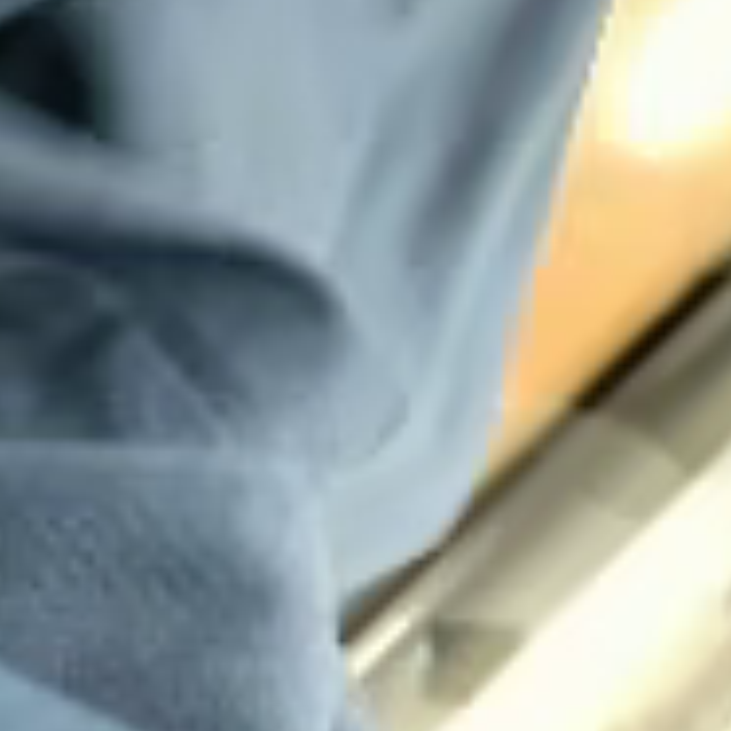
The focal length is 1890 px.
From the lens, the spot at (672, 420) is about 19.5 inches away.
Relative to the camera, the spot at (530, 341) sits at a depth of 17.7 inches.
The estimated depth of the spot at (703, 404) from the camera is 19.8 inches.
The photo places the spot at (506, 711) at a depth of 18.2 inches.
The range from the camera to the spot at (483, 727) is 18.0 inches.
